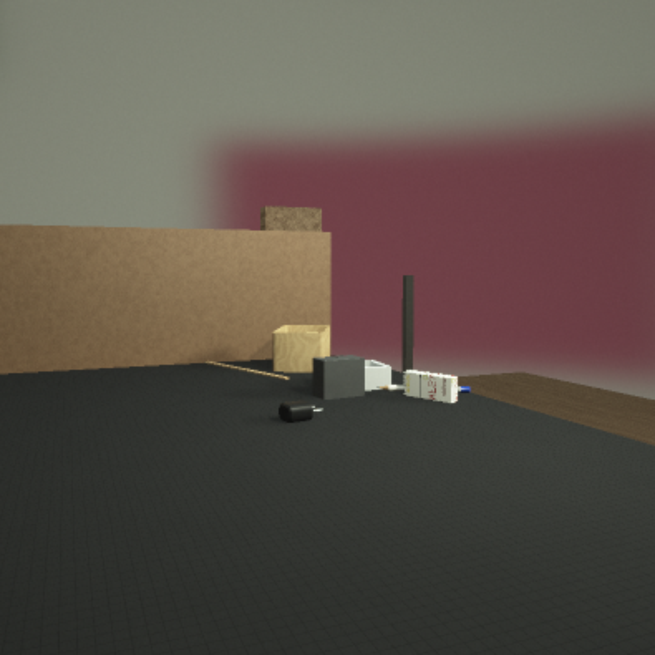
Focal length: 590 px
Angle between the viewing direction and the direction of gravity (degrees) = 85
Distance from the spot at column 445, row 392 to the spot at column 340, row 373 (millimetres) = 158
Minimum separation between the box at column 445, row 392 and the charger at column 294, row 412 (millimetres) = 200
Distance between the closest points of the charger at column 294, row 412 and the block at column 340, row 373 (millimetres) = 101
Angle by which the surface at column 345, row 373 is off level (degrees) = 90
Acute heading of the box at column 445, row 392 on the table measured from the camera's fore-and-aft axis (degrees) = 49
